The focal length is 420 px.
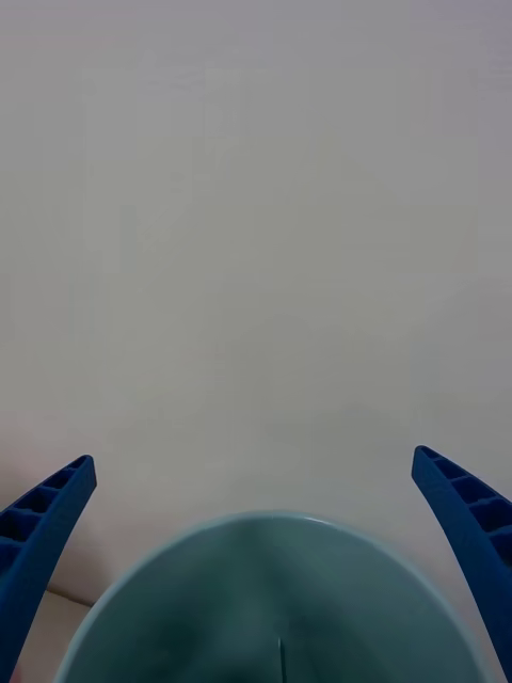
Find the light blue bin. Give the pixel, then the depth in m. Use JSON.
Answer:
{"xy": [267, 598], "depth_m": 0.255}

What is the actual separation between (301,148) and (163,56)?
82mm

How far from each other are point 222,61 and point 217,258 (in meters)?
0.093

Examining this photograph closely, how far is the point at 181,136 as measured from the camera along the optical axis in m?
0.213

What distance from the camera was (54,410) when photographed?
33.3 centimetres

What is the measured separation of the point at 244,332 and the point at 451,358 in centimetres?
11.0

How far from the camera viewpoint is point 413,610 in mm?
195

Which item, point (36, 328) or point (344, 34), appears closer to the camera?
point (344, 34)

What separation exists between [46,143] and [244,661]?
1.140 ft

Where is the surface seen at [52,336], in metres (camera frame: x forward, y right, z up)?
(0.301, -0.143, 0.006)

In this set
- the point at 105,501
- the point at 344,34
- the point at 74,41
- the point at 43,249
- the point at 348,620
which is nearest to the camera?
the point at 344,34

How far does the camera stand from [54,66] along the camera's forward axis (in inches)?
8.74

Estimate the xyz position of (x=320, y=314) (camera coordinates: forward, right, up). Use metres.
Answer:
(0.222, 0.036, 0.016)

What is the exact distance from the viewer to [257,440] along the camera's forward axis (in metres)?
0.270

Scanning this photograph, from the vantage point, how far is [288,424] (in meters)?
0.256

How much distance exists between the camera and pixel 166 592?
8.82 inches

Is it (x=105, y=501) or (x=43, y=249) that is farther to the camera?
(x=105, y=501)

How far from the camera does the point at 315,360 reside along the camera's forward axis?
0.767ft
